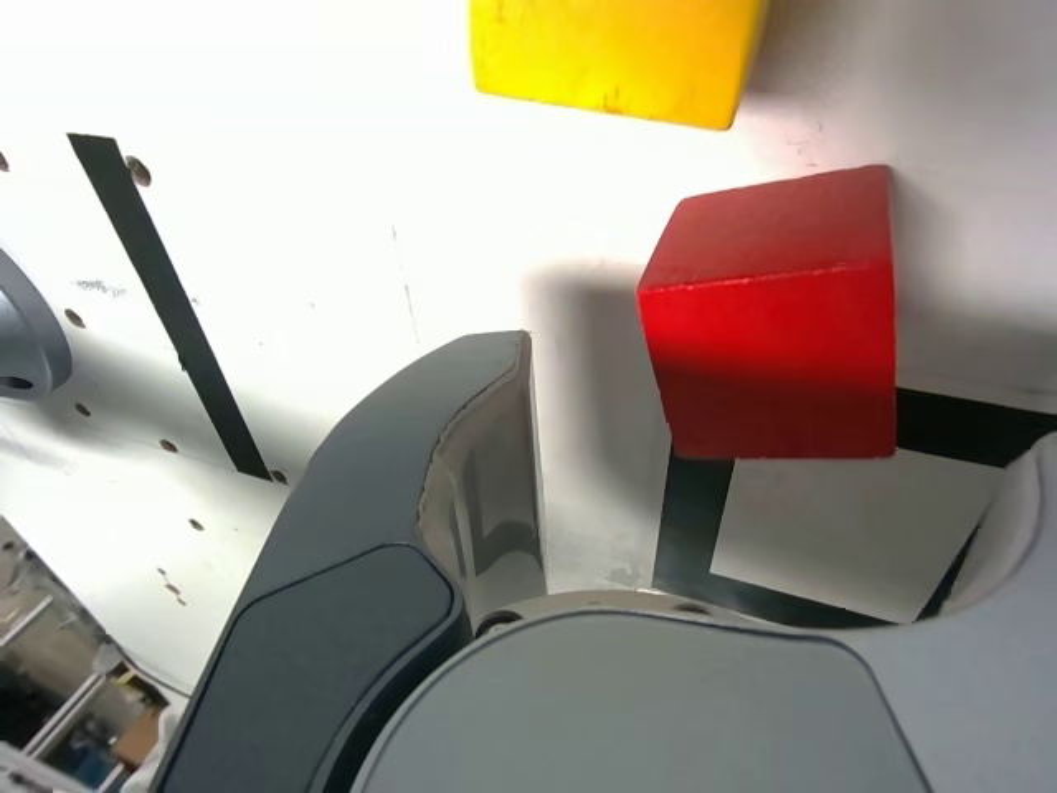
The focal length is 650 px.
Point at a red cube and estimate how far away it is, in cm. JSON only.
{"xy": [773, 319], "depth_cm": 10.6}
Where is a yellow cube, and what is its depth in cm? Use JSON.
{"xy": [613, 56], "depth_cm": 8.9}
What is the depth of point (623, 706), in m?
0.05
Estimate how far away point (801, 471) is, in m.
0.17
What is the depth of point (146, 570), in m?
0.43
